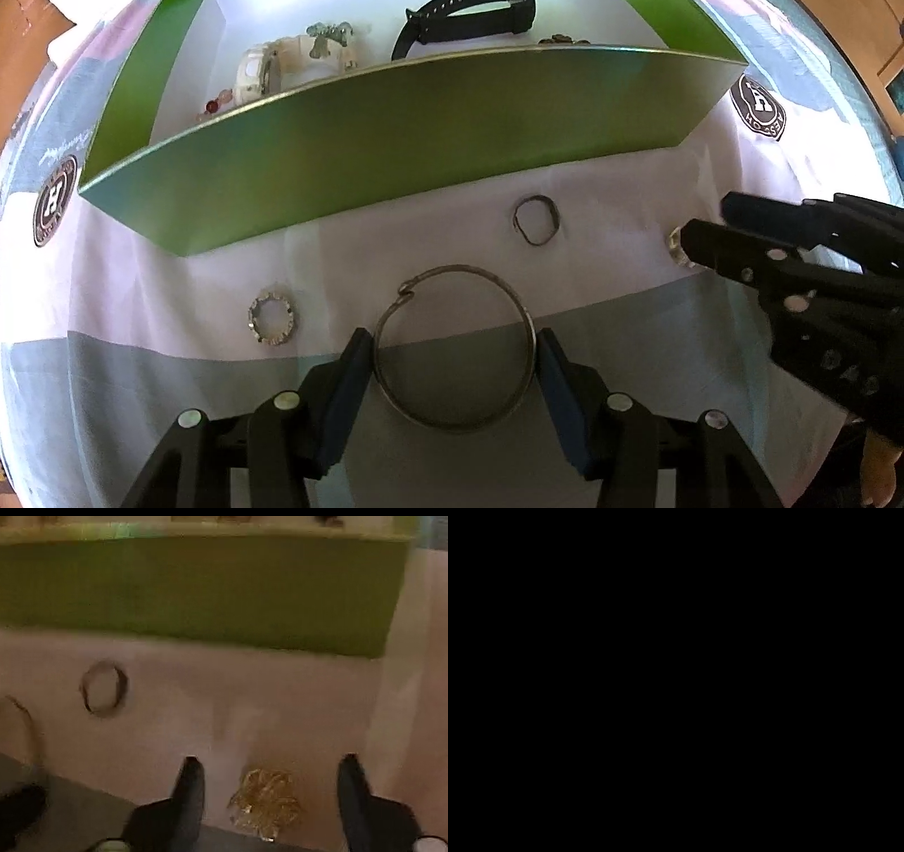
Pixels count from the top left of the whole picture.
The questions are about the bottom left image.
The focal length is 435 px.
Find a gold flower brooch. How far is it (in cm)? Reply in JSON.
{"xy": [265, 803], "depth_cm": 14.3}
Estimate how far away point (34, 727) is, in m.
0.163
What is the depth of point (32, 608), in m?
0.158
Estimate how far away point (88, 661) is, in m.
0.171
